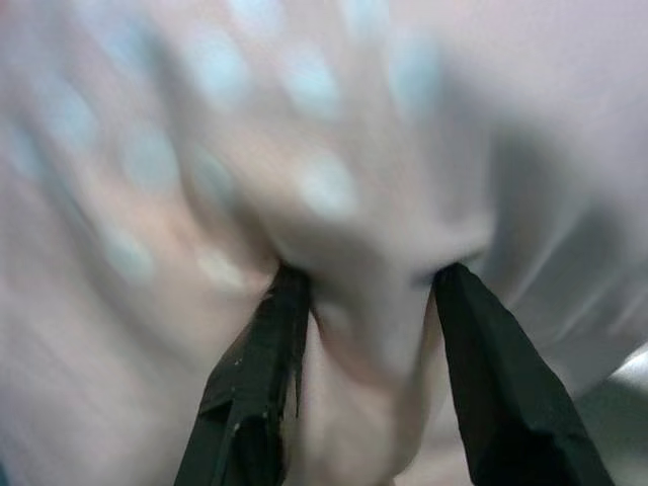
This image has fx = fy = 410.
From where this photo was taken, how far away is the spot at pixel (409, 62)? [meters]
approx. 0.070 meters
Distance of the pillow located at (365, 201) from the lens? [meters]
approx. 0.074 meters
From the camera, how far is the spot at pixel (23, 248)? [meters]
approx. 0.101 meters
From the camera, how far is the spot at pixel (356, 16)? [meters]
approx. 0.070 meters
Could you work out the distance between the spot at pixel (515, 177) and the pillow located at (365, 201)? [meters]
approx. 0.031 meters
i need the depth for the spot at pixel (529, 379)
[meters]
approx. 0.068 meters
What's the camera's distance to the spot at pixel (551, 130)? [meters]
approx. 0.073 meters
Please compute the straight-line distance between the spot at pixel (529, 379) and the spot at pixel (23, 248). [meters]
approx. 0.115 meters
